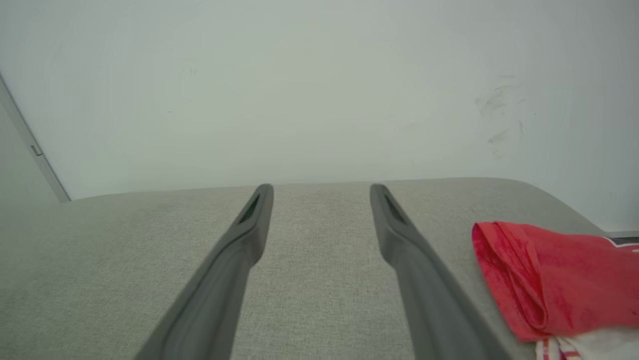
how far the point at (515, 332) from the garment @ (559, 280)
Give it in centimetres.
Approx. 5.9 cm
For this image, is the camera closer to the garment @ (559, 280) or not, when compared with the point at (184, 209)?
Yes
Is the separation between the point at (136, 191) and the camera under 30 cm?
No
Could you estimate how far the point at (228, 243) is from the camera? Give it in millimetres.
Approx. 76 mm
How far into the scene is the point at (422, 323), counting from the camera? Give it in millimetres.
Approx. 62 mm
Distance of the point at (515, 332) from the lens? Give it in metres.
Approx. 0.188 m
